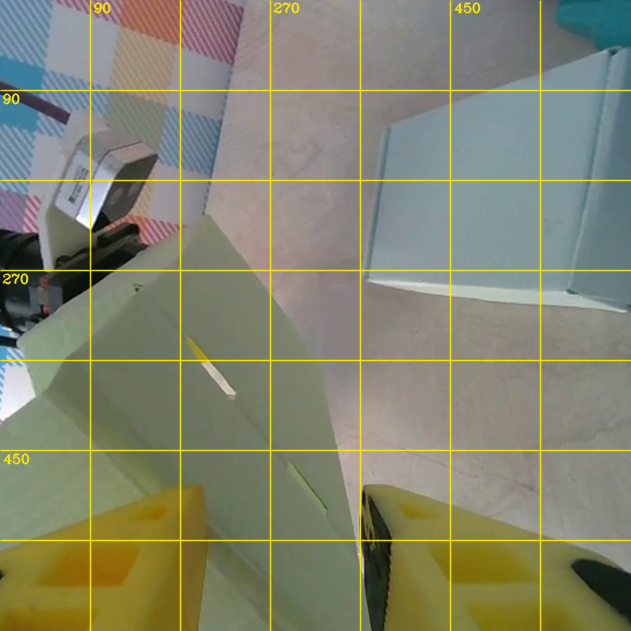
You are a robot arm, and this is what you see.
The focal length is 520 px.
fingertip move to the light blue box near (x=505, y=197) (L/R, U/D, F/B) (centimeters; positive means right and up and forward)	+11, +1, +18
